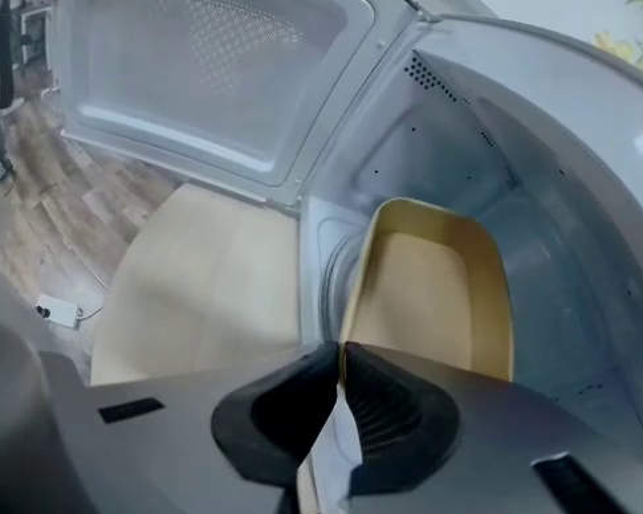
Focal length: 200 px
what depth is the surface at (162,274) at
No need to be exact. around 16 cm
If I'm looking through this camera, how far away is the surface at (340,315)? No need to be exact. around 17 cm
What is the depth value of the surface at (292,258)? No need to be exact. around 23 cm
